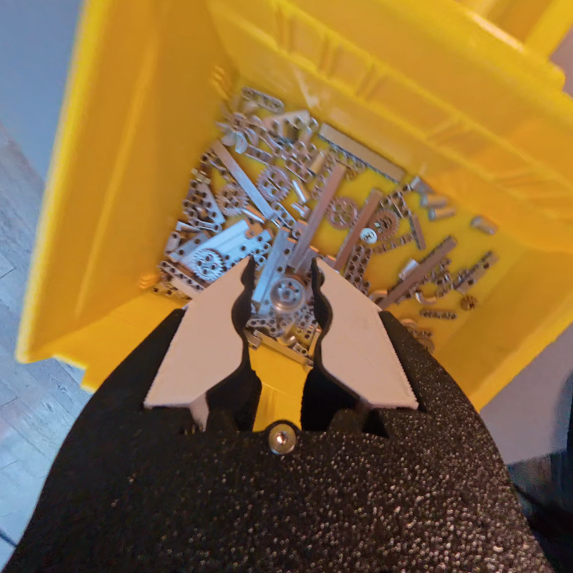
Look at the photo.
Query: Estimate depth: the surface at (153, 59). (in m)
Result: Approx. 0.108 m.
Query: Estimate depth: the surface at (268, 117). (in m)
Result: Approx. 0.167 m.
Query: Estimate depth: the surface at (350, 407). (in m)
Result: Approx. 0.067 m.
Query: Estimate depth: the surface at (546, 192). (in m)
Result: Approx. 0.124 m.
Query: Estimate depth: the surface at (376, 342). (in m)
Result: Approx. 0.081 m.
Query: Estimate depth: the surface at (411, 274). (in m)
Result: Approx. 0.194 m.
